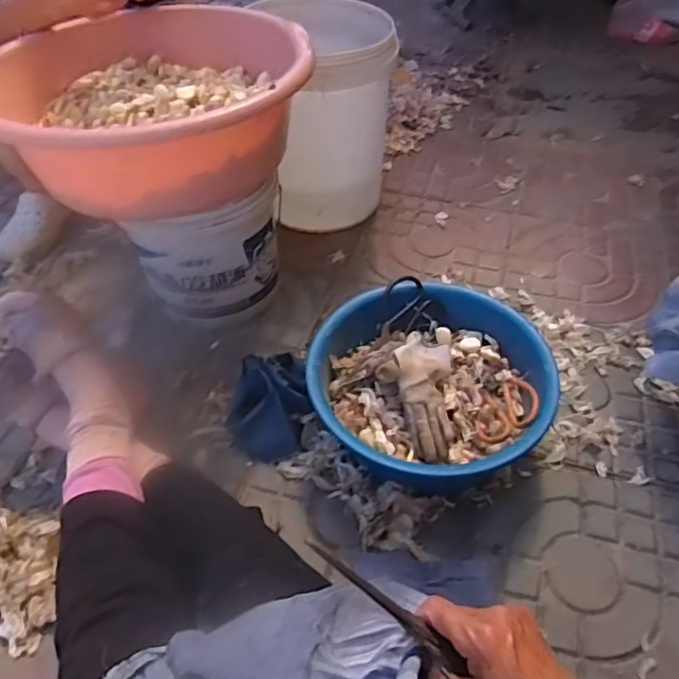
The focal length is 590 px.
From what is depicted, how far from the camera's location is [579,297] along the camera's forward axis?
1050 millimetres

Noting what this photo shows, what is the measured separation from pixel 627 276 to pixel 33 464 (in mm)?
1011

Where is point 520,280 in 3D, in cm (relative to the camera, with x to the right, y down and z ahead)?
(33.6, -11.0, 107.5)

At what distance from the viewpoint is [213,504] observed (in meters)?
0.691

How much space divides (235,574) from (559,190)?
102.1cm

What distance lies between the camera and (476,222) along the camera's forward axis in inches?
47.21

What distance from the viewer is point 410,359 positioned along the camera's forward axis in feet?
2.637

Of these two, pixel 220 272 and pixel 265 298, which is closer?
pixel 220 272

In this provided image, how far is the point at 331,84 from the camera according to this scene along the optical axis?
96.3 cm

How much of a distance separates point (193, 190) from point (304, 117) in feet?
1.004

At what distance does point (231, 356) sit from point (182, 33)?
54.8 centimetres

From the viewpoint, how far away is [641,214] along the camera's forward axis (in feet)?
3.733

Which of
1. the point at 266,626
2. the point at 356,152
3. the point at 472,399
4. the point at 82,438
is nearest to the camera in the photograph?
the point at 266,626

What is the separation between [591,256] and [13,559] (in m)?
1.022

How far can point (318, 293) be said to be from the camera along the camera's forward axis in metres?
1.086

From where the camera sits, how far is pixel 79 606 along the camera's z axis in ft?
1.885

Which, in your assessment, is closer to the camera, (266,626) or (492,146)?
(266,626)

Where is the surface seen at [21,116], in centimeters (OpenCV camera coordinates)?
(-47.1, -33.3, 89.7)

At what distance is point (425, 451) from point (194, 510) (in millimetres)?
279

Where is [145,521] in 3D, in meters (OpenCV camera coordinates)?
(-0.206, 0.193, 0.663)

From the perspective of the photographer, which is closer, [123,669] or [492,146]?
[123,669]

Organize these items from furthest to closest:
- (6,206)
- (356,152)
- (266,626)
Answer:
(6,206) > (356,152) > (266,626)

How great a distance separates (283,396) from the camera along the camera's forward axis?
848 millimetres
